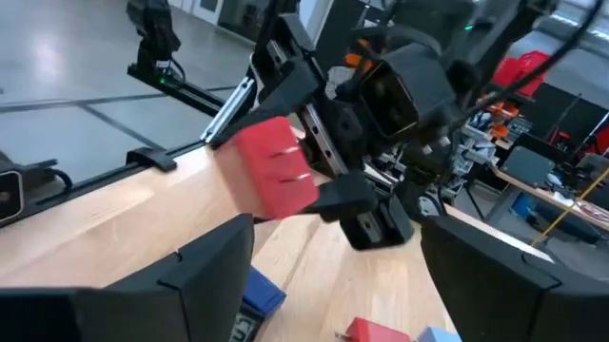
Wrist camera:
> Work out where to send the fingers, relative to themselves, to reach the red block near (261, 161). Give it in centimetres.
Left: 3.2 cm / up: 1.0 cm / forward: 4.3 cm.
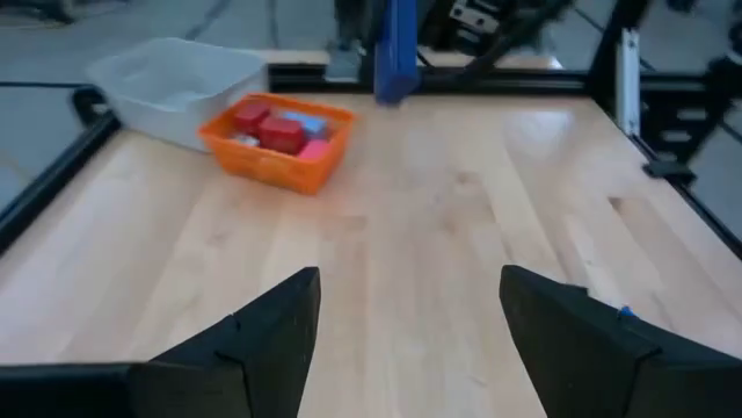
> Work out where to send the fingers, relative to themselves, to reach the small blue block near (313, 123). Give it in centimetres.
Left: 8.4 cm / up: 0.3 cm / forward: 36.0 cm.
